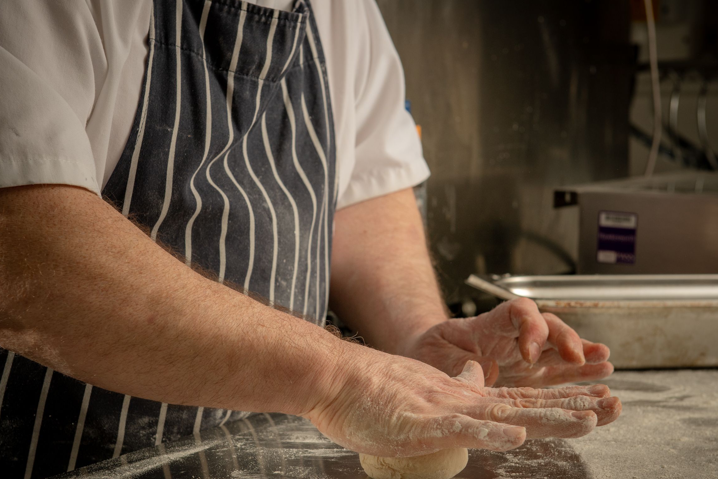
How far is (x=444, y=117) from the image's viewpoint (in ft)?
5.55

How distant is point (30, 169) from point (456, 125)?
1.19m

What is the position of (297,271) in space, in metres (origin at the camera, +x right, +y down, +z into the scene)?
(-0.09, 0.04, 1.08)

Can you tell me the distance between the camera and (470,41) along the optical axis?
5.66 ft

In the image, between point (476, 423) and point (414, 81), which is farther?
point (414, 81)

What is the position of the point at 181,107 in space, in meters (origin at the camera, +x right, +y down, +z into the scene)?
(-0.22, -0.16, 0.94)

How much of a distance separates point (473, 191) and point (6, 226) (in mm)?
1255

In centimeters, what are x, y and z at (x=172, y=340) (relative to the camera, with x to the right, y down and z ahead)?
(-17, 9, 70)

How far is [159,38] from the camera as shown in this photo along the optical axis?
0.92 m

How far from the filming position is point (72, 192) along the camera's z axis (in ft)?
2.29

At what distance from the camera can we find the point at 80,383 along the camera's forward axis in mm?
904

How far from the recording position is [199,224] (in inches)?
37.1

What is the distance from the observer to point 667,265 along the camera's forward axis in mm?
1699

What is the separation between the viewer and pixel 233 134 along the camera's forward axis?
1003 mm

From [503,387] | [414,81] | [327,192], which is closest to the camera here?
[503,387]

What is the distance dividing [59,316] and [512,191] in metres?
1.40

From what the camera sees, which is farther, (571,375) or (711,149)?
(711,149)

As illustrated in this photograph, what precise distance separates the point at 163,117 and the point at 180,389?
0.35 meters

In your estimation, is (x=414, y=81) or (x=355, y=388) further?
(x=414, y=81)

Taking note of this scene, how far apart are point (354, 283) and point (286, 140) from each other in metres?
0.30

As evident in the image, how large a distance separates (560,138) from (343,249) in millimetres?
985

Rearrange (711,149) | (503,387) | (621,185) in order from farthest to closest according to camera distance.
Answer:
(711,149) → (621,185) → (503,387)

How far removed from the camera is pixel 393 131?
4.30 ft
